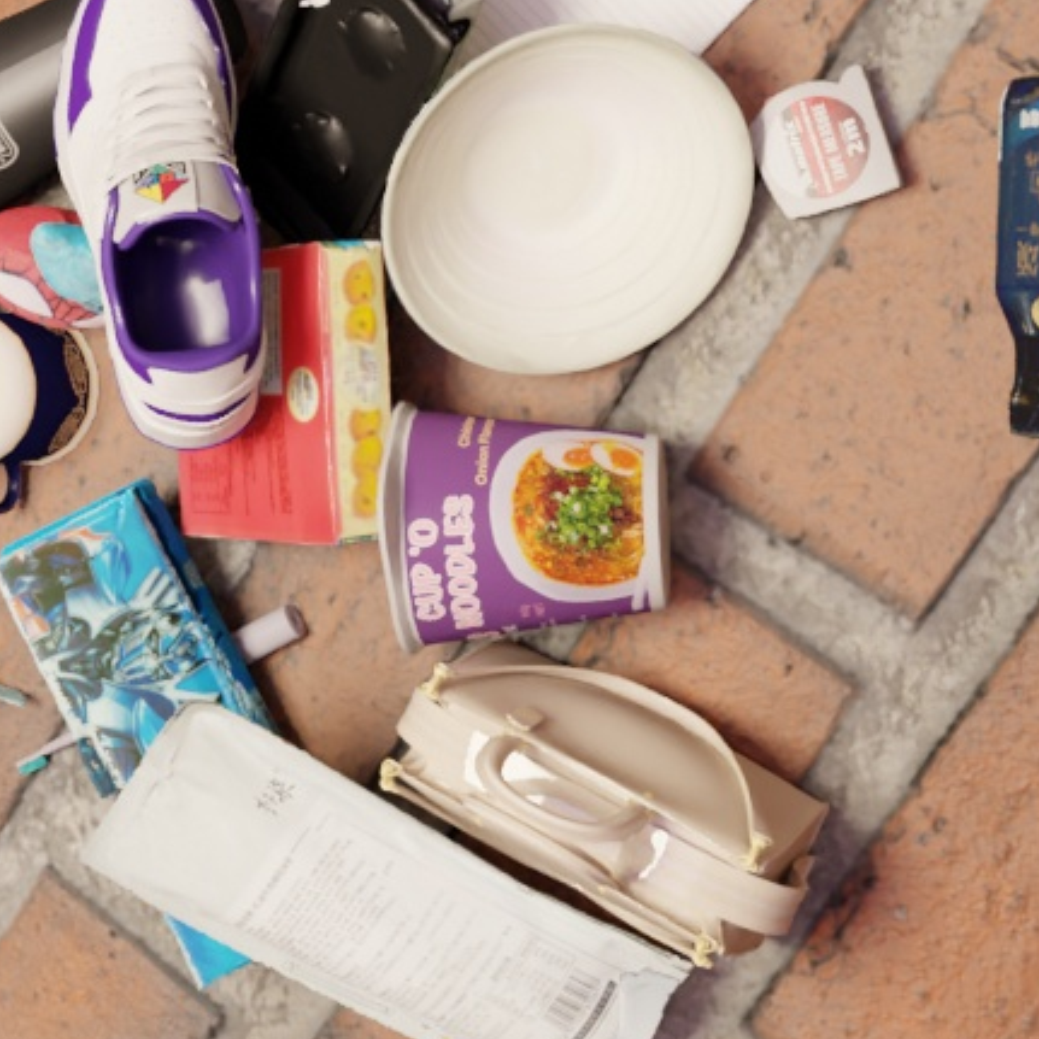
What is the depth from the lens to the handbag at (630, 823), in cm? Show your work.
Edge pixels: (417, 687), (803, 902)
True size parallel to the image plane ≈ 19.7 cm
Apparent size = √((803 - 417)² + (902 - 687)²) = 442 px
Focal length ≈ 2210 px
Depth = focal length · true size / apparent size = 2210 · 19.7 / 442 = 98.5 cm
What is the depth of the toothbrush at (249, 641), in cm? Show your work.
Edge pixels: (15, 764), (306, 619)
True size parallel to the image plane ≈ 17.3 cm
Apparent size = √((306 - 15)² + (764 - 619)²) = 325 px
Depth = focal length · true size / apparent size = 2210 · 17.3 / 325 = 117.6 cm
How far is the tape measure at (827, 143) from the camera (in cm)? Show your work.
Edge pixels: (758, 168), (885, 125)
True size parallel to the image plane ≈ 6.2 cm
Apparent size = √((885 - 758)² + (168 - 125)²) = 134 px
Depth = focal length · true size / apparent size = 2210 · 6.2 / 134 = 102.3 cm
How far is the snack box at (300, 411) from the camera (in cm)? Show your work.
Edge pixels: (285, 245), (285, 544)
True size parallel to the image plane ≈ 14.7 cm
Apparent size = 544 - 245 = 299 px
Depth = focal length · true size / apparent size = 2210 · 14.7 / 299 = 108.7 cm
